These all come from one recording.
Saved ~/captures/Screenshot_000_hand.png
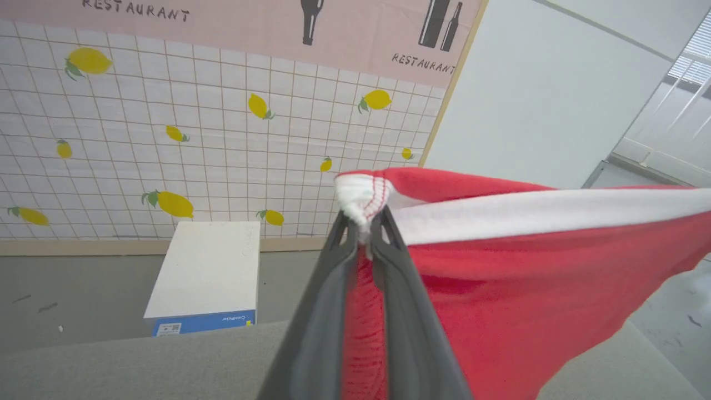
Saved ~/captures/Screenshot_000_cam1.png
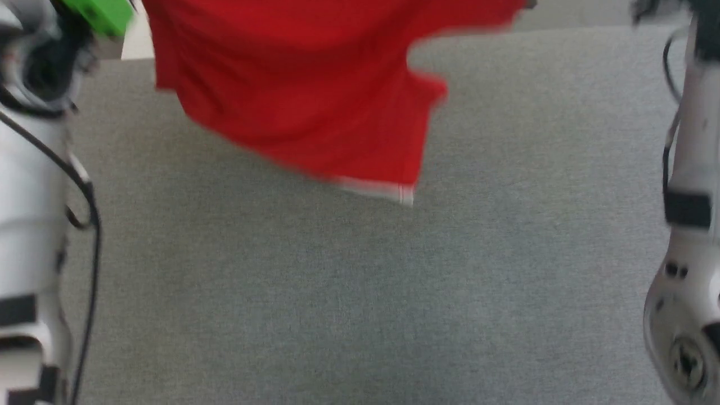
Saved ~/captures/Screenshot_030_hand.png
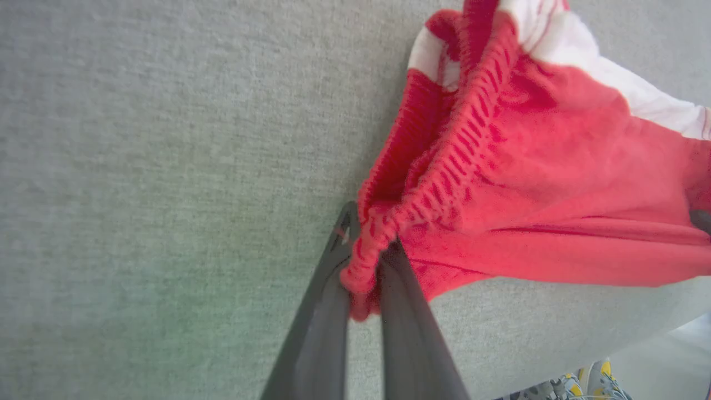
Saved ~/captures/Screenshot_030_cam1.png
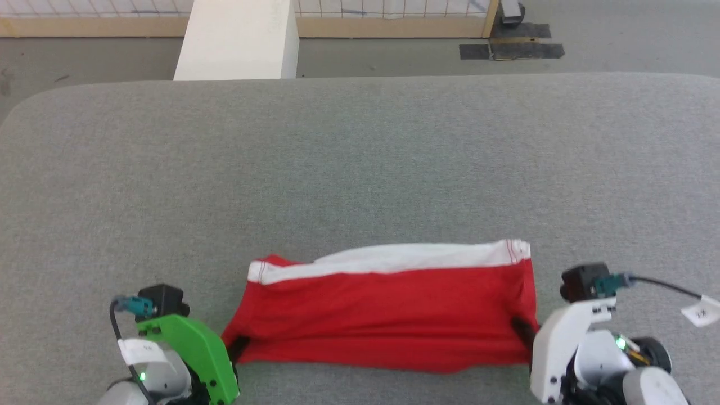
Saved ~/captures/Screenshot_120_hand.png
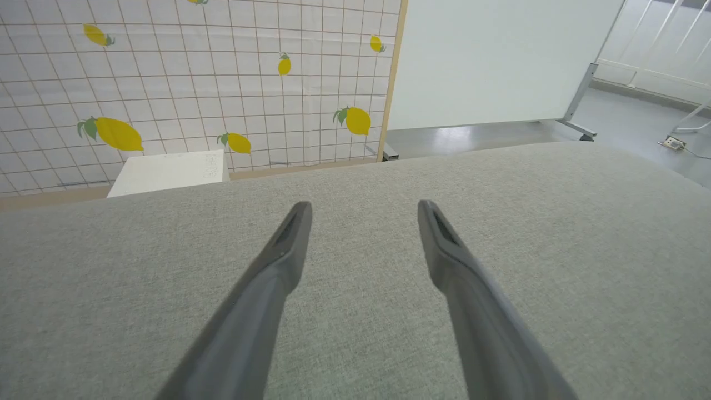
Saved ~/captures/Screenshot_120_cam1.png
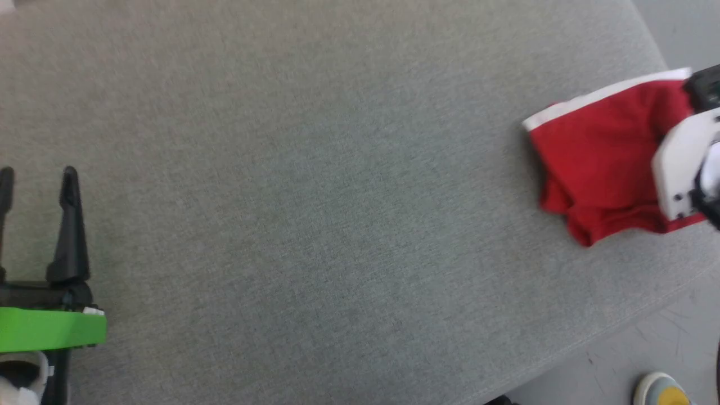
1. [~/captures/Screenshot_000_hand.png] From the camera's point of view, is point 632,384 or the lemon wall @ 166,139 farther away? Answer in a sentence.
That's the lemon wall @ 166,139.
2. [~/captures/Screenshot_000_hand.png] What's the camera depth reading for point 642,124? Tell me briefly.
2179 millimeters from the camera.
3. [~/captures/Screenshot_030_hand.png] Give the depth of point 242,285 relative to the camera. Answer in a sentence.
The depth is 96 millimeters.
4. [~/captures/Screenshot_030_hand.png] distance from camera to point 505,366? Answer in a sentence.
The depth is 153 millimeters.
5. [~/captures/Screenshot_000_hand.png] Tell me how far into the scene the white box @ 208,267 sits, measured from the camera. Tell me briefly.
653 millimeters, roughly.
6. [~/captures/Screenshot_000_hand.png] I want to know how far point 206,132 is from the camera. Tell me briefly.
About 614 millimeters from the camera.
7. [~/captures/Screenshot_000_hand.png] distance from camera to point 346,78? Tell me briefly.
Depth: 623 millimeters.
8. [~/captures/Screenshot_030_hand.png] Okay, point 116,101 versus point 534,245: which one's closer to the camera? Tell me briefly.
Point 116,101, it seems.
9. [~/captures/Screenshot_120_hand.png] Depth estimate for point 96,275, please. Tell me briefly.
About 158 millimeters.
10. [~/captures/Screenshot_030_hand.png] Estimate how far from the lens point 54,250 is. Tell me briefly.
About 76 millimeters from the camera.
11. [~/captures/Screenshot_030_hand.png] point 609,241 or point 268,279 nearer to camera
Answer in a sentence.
It looks like point 268,279 is nearer.
